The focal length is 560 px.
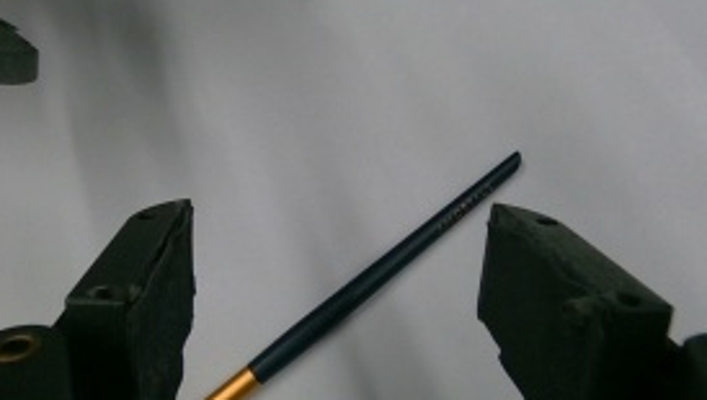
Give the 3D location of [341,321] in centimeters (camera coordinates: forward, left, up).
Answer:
(18.0, 0.4, -3.9)

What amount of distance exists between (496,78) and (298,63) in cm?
7.5

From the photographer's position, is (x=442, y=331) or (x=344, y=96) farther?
(x=344, y=96)

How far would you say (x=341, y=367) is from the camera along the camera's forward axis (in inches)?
6.85

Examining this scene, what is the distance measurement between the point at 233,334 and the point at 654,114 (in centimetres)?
16.1

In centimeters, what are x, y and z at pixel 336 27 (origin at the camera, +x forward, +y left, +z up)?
(22.5, 0.7, 6.9)

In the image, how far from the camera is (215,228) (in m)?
0.194

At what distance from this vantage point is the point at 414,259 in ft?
0.613

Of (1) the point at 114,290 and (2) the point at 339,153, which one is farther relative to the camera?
(2) the point at 339,153

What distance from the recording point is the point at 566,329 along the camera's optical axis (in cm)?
8.0

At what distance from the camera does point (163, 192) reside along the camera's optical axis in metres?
0.200

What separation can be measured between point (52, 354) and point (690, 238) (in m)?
0.187

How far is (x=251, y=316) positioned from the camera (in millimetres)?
181

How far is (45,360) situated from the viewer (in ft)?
0.196

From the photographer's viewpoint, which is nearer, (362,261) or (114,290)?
(114,290)

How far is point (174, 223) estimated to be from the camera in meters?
0.091

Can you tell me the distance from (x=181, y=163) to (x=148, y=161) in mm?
13
